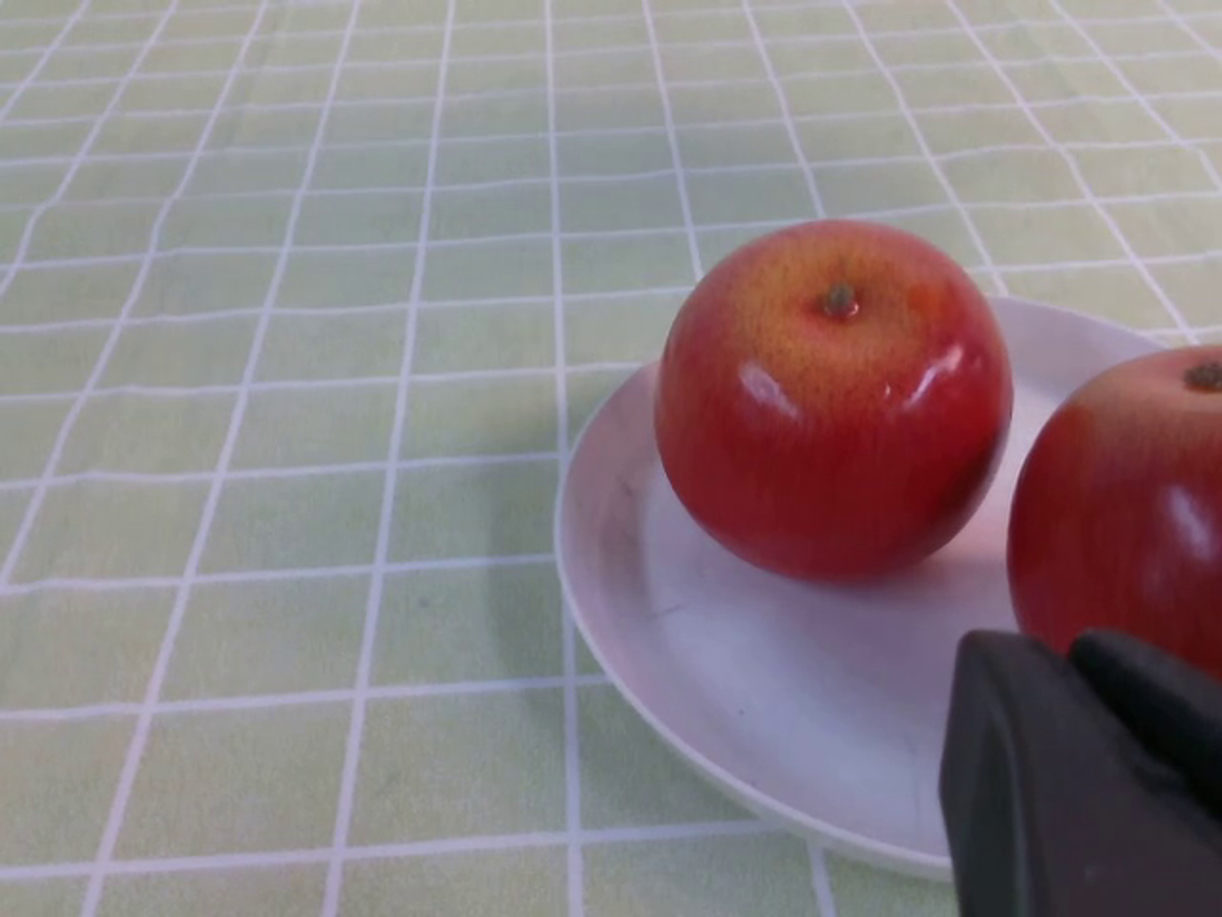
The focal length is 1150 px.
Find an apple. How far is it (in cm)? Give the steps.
Position in the image: (835, 398)
Edges: (789, 576), (876, 226)
Size in pixels = sqrt((876 - 789)^2 + (576 - 226)^2) = 361 px
Real size: about 7.9 cm
Depth = focal length * real size / size in pixels = 1150 * 7.9 / 361 = 25.2 cm
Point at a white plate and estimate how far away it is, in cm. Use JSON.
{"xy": [762, 707], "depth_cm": 25.6}
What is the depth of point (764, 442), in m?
0.24
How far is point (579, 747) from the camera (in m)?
0.25
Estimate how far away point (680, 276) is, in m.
0.39
